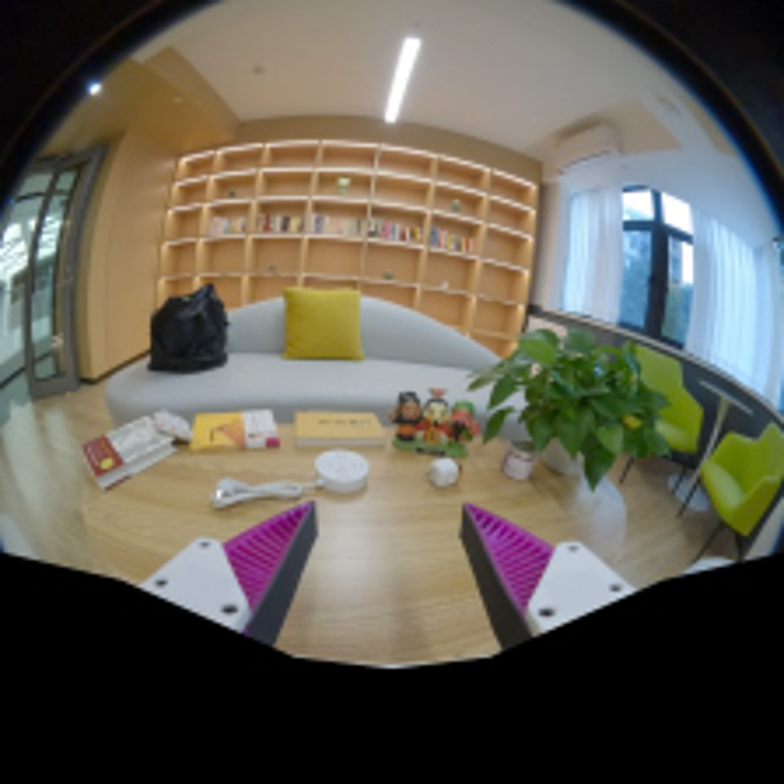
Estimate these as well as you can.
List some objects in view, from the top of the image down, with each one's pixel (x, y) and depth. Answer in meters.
1. wooden bookshelf: [449, 239]; 2.752 m
2. yellow pillow: [320, 323]; 1.429 m
3. black leather bag: [187, 334]; 0.980 m
4. light gray sofa: [404, 348]; 1.600 m
5. green potted plant: [579, 393]; 0.490 m
6. colorful figurine set: [435, 425]; 0.673 m
7. yellow book: [313, 428]; 0.661 m
8. yellow book: [243, 428]; 0.619 m
9. white round power strip: [337, 470]; 0.519 m

